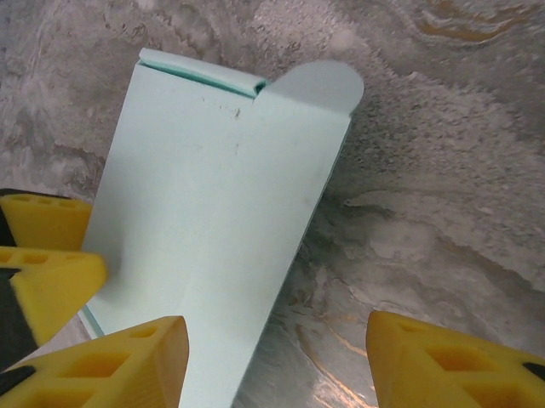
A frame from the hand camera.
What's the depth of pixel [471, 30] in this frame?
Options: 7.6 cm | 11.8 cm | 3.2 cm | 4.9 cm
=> 11.8 cm
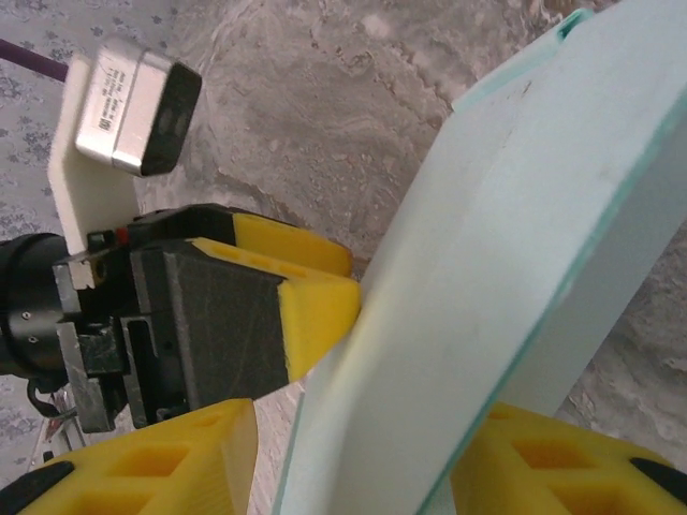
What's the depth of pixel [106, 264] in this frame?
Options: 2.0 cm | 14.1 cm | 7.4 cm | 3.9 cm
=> 14.1 cm
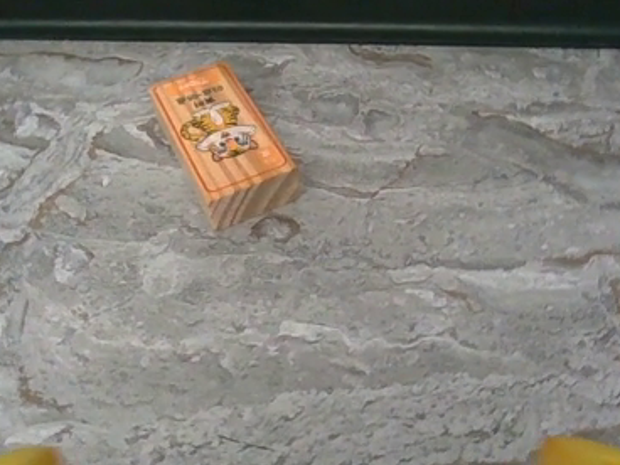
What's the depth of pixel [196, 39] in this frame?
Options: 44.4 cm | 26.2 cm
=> 26.2 cm
